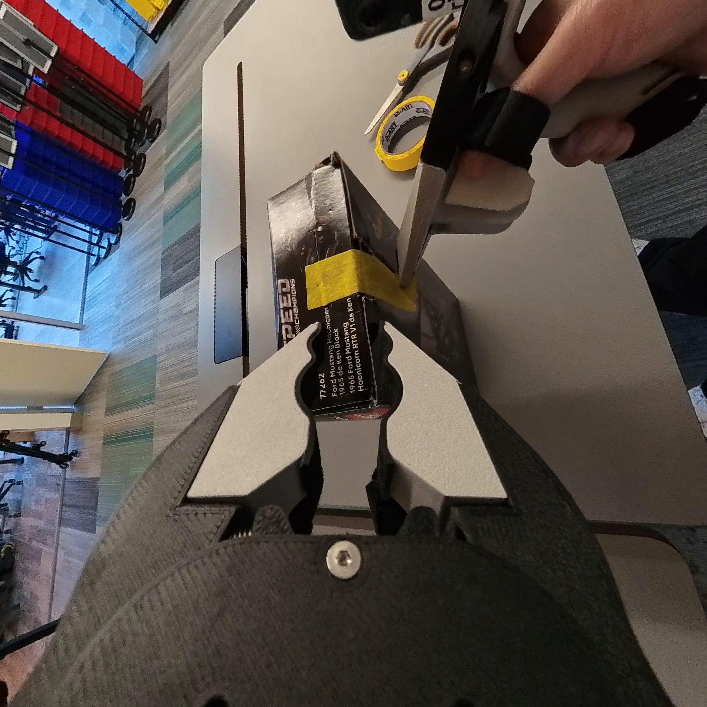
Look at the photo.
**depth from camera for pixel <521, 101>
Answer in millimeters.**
135

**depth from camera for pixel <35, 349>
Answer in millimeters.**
2478

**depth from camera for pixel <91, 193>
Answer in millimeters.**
3046

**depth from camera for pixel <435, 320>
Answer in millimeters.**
259

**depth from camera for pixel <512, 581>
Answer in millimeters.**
47

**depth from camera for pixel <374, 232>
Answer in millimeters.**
183

